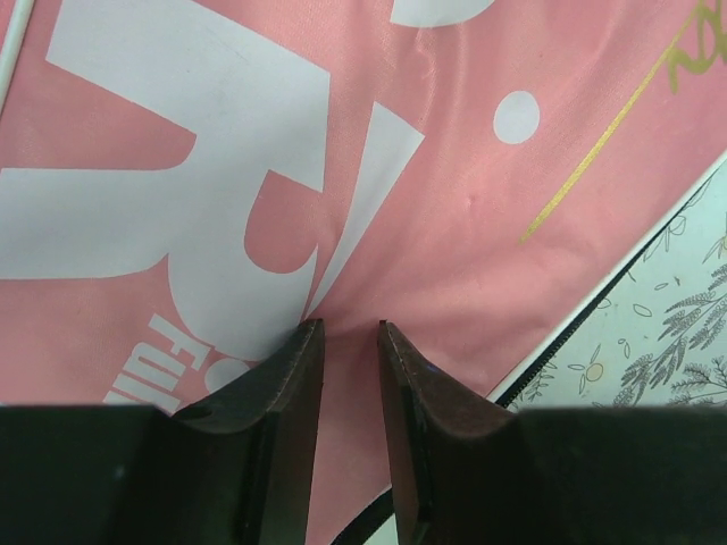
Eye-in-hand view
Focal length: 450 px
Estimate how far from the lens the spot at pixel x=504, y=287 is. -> roughly 5.9 in
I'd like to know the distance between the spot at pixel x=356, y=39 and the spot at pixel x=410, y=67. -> roughly 0.7 in
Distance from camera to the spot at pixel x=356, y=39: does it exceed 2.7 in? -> yes
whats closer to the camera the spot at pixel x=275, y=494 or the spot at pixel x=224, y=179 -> the spot at pixel x=275, y=494
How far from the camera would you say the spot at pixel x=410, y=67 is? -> roughly 5.2 in
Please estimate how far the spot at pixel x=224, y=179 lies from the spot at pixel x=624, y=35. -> roughly 5.2 in
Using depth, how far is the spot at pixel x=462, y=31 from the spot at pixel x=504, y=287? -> roughly 3.2 in
